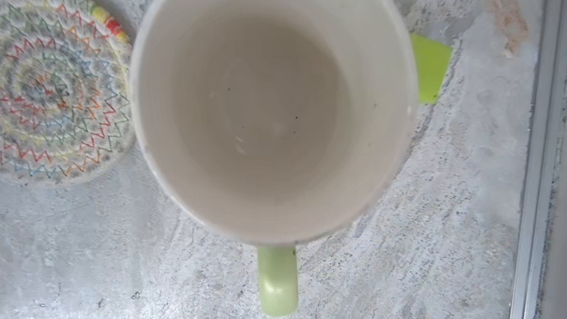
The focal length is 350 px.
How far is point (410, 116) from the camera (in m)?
0.106
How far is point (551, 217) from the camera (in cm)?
29.6
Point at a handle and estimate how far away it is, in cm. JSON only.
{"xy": [275, 259], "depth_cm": 12.0}
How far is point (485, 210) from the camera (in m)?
0.240
